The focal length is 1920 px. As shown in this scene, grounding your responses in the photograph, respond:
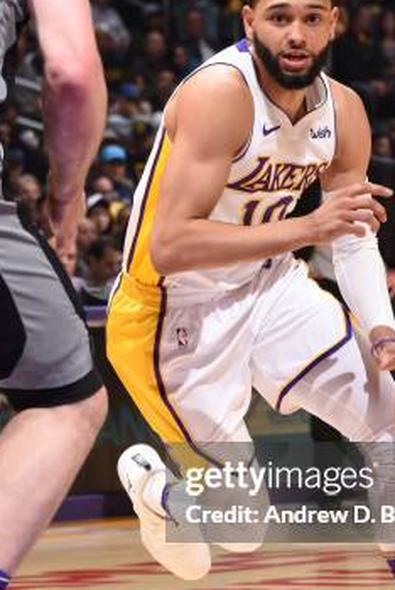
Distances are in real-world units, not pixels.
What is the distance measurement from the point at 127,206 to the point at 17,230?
8.92m

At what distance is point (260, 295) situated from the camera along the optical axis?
5.40m

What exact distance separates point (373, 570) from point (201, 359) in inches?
113

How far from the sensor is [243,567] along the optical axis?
330 inches

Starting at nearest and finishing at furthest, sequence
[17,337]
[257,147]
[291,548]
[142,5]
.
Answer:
[17,337] < [257,147] < [291,548] < [142,5]

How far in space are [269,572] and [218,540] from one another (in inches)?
90.2

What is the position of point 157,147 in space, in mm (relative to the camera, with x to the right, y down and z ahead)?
(-112, -417, 5428)

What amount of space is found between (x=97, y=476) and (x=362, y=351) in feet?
17.7

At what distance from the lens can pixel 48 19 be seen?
12.2 feet

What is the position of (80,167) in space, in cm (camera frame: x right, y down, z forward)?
(-23, -25, 376)

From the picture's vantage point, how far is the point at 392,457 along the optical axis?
4996 mm

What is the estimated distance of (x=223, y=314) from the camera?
541 centimetres

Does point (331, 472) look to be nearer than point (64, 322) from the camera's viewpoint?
No

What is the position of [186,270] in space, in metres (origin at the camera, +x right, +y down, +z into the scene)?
(-0.03, -0.06, 5.04)

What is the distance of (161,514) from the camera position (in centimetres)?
563

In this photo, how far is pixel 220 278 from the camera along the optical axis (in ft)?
17.7

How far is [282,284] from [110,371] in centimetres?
470

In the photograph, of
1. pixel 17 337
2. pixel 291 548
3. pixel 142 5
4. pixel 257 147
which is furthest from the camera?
pixel 142 5

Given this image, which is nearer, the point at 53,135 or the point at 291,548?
the point at 53,135

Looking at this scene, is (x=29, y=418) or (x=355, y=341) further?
(x=355, y=341)

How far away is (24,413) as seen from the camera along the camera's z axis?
3829 millimetres

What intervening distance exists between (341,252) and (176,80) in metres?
11.1

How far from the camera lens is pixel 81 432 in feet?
12.6
